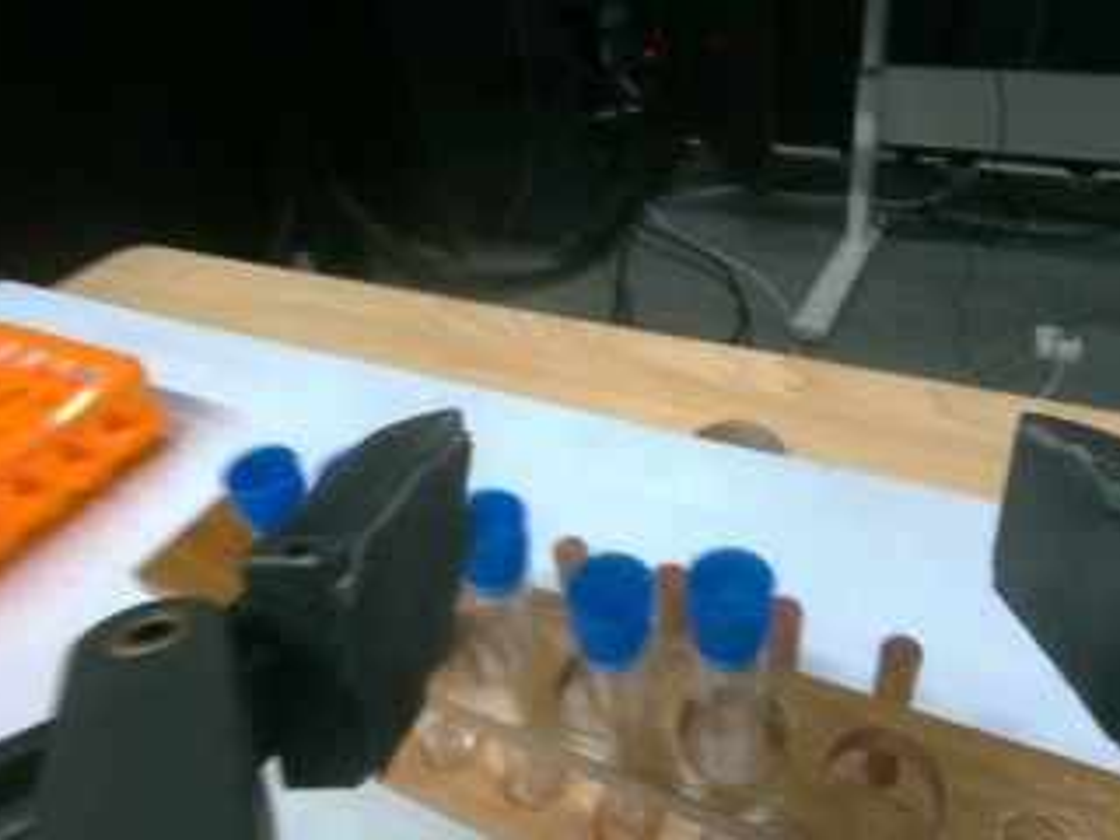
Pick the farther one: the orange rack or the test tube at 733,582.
The orange rack.
